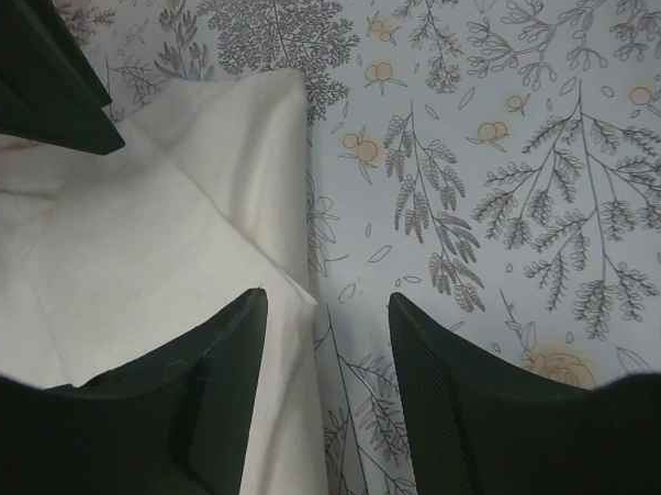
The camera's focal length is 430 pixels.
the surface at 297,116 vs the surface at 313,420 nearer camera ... the surface at 313,420
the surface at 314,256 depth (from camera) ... 0.216 m
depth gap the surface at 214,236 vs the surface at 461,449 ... 0.134 m
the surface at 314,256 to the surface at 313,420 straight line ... 0.077 m
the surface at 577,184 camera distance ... 0.196 m
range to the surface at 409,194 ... 0.213 m
